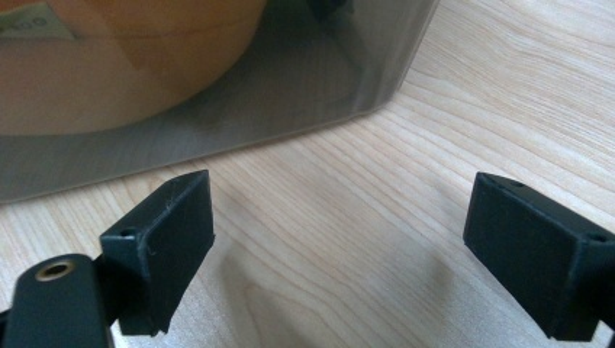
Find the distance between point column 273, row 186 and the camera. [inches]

4.9 in

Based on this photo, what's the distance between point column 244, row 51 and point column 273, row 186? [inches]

2.1 in

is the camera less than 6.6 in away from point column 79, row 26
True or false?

True

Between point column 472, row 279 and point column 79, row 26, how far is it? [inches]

5.1 in

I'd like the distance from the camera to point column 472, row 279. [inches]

4.1 in

